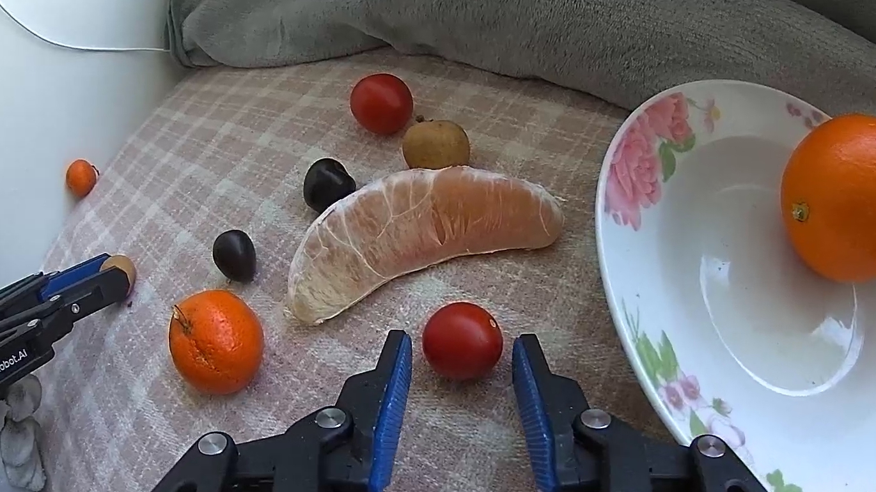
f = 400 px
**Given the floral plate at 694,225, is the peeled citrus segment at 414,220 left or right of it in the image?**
Left.

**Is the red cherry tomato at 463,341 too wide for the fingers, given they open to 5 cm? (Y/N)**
N.

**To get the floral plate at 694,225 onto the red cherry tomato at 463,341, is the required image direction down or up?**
Down.

